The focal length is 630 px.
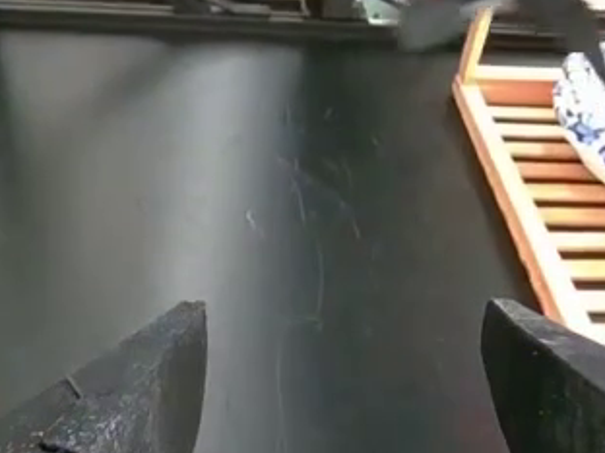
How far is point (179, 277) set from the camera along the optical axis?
38.4 cm

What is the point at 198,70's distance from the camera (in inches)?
22.14

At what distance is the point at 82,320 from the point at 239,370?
93mm

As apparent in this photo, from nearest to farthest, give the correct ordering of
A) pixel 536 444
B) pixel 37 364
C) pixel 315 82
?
1. pixel 536 444
2. pixel 37 364
3. pixel 315 82

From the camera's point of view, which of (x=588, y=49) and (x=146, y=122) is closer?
(x=588, y=49)

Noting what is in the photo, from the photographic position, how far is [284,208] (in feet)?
1.43

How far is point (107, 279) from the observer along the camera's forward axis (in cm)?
37.9

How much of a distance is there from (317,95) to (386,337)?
0.837 ft

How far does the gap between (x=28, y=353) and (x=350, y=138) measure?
11.07 inches

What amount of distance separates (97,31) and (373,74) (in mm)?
261

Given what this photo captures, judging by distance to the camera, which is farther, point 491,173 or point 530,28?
point 530,28

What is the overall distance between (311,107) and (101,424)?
48.1 centimetres

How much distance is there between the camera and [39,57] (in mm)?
563

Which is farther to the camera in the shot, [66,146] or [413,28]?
[66,146]

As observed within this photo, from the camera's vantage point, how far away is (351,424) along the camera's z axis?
1.050 feet

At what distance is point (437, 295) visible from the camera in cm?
38.8

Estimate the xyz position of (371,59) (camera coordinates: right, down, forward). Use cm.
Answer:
(6.4, -15.6, 59.9)

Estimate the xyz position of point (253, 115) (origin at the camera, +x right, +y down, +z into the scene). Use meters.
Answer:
(-0.040, -0.090, 0.518)

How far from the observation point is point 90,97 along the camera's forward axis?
0.52m

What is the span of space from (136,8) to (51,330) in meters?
0.37

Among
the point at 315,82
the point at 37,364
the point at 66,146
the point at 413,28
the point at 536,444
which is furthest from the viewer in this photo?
the point at 315,82

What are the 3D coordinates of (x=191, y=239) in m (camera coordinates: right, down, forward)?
(-0.071, 0.008, 0.409)

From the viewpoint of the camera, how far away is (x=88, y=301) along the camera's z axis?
366 mm
